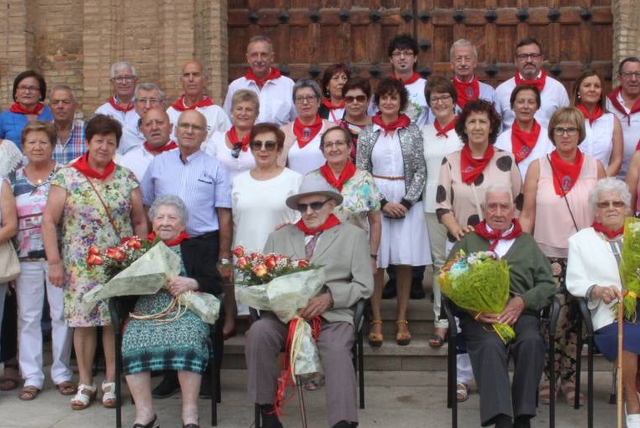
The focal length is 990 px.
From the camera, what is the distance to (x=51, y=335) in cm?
679

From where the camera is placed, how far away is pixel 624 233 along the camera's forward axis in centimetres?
508

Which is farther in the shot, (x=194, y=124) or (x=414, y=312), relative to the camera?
(x=414, y=312)

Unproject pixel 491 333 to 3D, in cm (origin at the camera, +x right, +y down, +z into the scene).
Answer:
(90, 62, 516)

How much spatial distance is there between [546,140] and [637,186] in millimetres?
762

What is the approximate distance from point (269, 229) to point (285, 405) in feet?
3.43

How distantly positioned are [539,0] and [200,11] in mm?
3361

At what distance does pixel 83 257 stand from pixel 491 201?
7.82 ft

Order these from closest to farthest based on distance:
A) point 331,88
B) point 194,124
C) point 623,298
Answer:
1. point 623,298
2. point 194,124
3. point 331,88

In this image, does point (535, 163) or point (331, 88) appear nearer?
point (535, 163)

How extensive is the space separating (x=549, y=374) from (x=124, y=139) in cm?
364

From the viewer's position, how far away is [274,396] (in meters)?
5.14

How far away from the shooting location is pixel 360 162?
637cm

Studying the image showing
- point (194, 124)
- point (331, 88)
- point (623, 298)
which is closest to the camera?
point (623, 298)

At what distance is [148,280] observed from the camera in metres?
5.30

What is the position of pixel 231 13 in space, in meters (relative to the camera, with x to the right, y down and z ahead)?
(-0.89, -2.02, 9.99)

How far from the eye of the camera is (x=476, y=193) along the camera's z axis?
5.86 metres

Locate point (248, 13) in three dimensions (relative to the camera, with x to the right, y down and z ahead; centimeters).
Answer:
(-72, -202, 994)

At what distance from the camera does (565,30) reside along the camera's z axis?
9703 mm

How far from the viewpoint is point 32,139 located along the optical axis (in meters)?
6.09

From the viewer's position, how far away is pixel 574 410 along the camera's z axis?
568cm

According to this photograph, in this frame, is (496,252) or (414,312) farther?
(414,312)

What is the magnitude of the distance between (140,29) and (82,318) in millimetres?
4573
